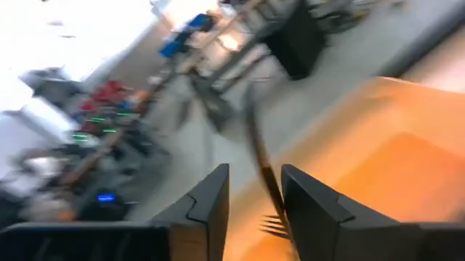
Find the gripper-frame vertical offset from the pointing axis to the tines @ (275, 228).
Offset is 13.4cm down.

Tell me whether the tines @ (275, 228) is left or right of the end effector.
Pretty sure it's right.

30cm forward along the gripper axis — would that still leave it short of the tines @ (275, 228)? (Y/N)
N

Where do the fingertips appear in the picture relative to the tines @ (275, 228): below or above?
The fingertips appear above the tines @ (275, 228) in the picture.

